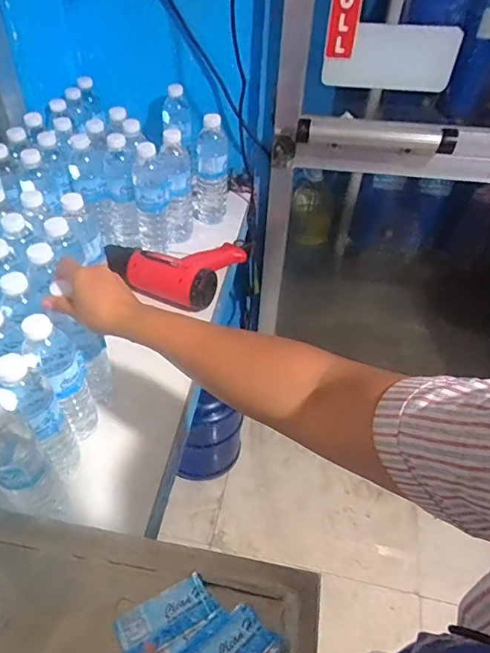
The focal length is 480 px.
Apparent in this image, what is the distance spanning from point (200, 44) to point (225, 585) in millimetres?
930

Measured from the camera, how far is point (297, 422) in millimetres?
412

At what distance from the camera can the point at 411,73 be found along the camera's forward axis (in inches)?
40.24

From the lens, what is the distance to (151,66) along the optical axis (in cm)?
102.3

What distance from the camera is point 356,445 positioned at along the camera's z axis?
1.202 feet

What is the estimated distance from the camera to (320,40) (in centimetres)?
91.2

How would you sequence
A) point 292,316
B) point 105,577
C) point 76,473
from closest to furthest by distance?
point 105,577 < point 76,473 < point 292,316

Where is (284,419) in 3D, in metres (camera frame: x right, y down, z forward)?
(0.034, 0.084, 0.421)

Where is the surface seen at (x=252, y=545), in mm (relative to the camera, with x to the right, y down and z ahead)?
(21, 635, 1323)

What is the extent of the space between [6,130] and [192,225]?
0.378 metres

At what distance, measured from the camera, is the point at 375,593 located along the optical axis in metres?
1.273

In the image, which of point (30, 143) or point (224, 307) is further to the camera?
point (224, 307)

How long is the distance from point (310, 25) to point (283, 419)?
767mm

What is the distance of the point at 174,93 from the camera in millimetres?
1001

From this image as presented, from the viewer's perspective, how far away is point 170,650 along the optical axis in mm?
433

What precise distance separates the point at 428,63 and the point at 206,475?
1.152 metres

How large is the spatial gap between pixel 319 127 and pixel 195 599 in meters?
0.831

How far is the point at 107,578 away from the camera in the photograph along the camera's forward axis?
1.582 feet

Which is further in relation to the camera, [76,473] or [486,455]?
[76,473]

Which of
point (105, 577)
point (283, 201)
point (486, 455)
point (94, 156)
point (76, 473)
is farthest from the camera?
point (283, 201)

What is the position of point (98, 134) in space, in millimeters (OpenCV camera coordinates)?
(-264, -338, 873)

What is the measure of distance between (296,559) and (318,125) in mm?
1099

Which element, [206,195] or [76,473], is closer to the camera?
[76,473]
